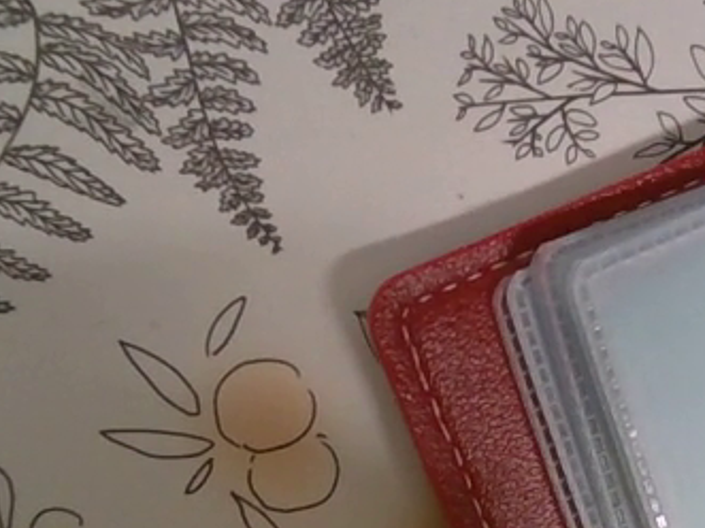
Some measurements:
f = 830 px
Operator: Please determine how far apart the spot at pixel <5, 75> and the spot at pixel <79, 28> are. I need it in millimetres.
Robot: 8 mm
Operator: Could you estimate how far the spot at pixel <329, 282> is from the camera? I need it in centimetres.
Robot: 8.9 cm
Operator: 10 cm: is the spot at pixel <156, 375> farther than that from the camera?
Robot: No
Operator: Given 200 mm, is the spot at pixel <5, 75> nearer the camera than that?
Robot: Yes
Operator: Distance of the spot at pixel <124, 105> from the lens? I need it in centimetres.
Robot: 8.7 cm
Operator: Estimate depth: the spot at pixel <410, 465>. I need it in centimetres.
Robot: 9.0 cm
